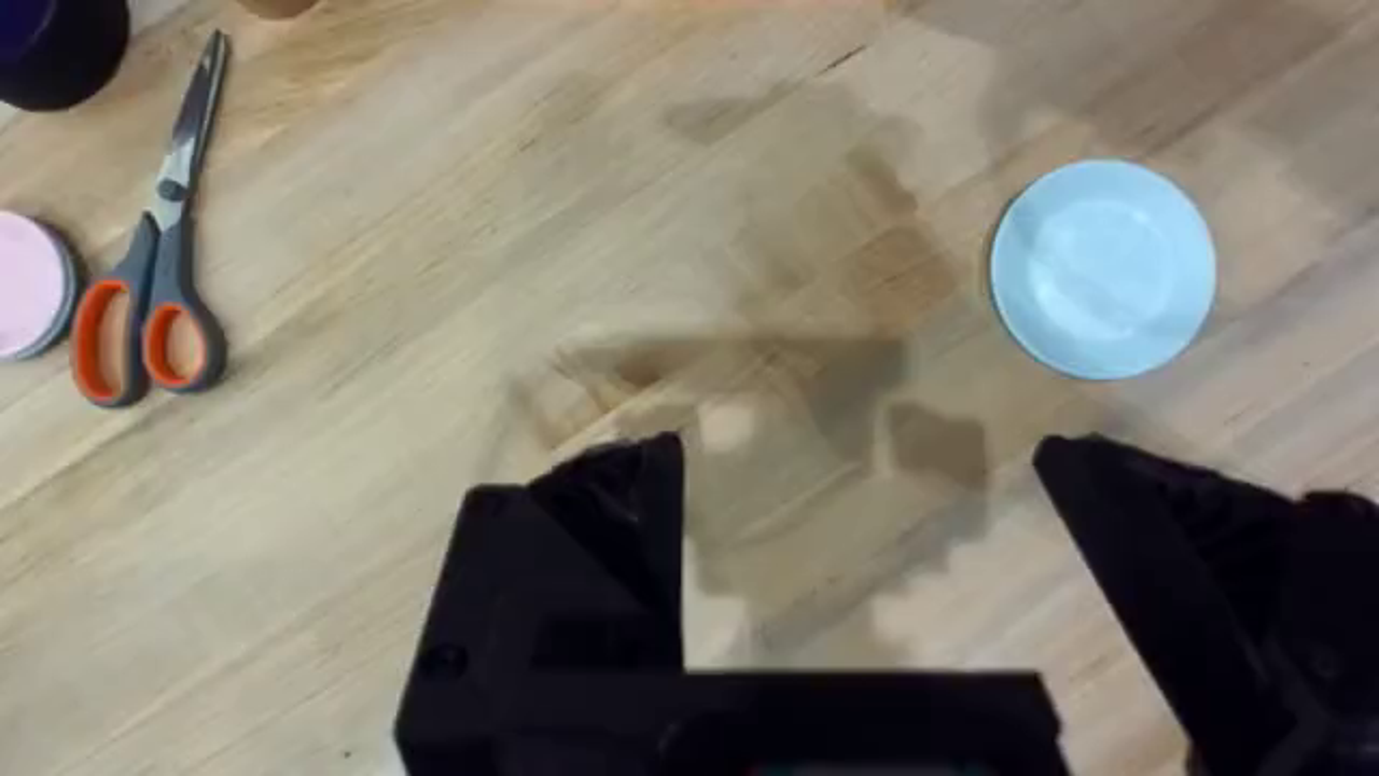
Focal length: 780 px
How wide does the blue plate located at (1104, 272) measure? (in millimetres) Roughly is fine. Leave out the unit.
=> 117
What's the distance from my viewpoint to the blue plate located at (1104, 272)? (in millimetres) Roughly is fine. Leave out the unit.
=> 411
